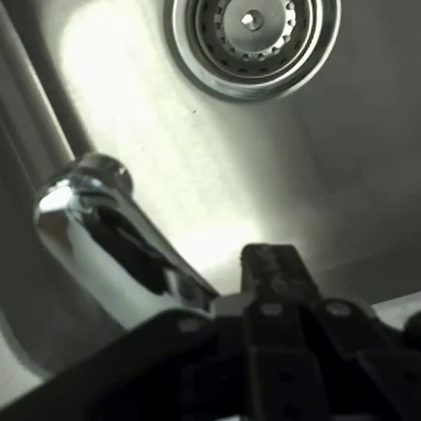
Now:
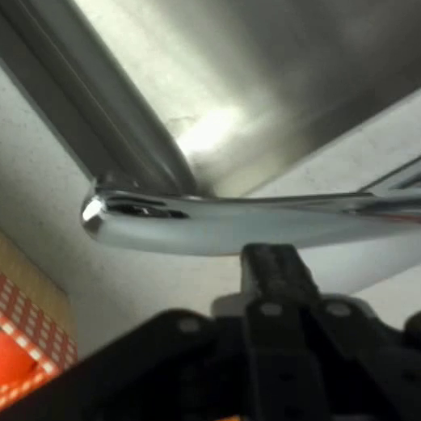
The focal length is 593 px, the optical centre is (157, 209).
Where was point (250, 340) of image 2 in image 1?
on the gripper
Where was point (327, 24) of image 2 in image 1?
[308, 185]
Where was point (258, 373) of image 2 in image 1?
on the gripper
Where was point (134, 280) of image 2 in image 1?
out of view
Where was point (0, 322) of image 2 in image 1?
out of view
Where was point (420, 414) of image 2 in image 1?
on the gripper
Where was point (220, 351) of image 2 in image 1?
on the gripper
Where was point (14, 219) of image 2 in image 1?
out of view
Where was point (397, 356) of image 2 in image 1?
on the gripper
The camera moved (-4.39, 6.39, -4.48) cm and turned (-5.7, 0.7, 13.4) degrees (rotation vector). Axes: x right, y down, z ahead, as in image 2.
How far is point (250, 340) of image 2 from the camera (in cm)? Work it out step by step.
Match in image 1: it moves with the camera, so can't triangulate
Depth ≈ 11.4 cm
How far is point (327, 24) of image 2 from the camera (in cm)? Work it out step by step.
Match in image 1: (308, 185)
Lens distortion: small
Without the rotation = (308, 185) rotated by (5.7, -0.7, -13.4) degrees = (285, 92)
Shift in y = 92 - 24 = 68 px
Pixels from centre = 92 - 209 = -117 px
Depth = (focal length * move down - pixels from centre * move ahead) / shift = (593 * 6.39 - (-117) * (-4.48)) / 68 = (3789.27 - 524.16) / 68 = 3265.11 / 68 = 48.0 cm
